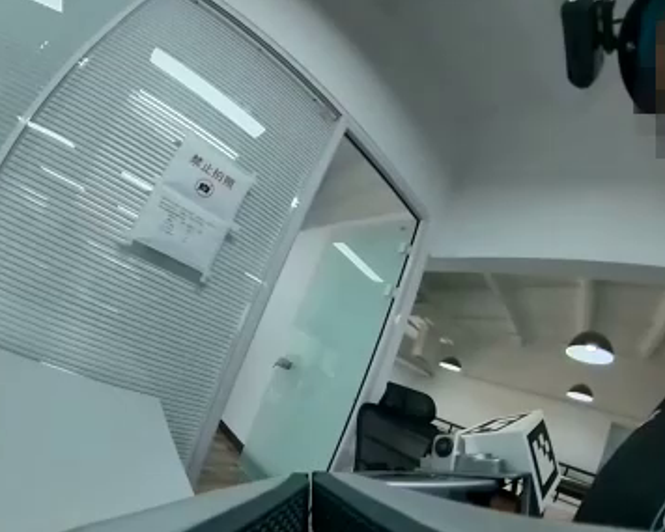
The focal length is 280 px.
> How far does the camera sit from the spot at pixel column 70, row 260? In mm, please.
757 mm
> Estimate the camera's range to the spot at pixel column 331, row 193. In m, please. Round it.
1.98 m
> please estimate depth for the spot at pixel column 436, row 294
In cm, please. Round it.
580 cm
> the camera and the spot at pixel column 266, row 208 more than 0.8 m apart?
yep
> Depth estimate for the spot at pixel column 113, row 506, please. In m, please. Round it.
0.26 m
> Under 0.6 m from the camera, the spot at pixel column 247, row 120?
nope
